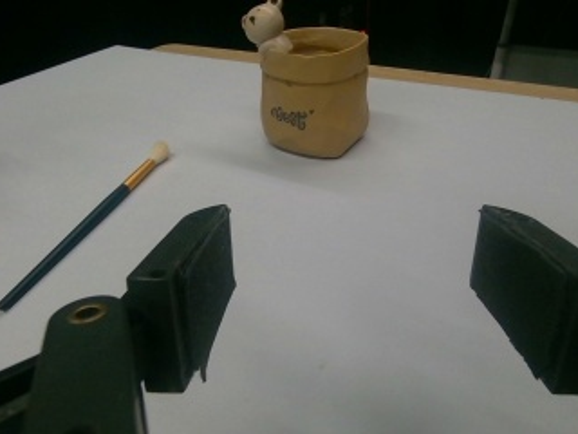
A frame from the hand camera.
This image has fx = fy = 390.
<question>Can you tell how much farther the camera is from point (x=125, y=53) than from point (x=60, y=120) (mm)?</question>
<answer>Roughly 179mm</answer>
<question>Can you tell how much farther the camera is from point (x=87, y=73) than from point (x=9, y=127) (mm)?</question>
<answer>Roughly 124mm</answer>
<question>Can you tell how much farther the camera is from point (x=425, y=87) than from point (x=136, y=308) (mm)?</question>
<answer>Roughly 320mm</answer>
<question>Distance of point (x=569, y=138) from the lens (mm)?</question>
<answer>Roughly 283mm</answer>
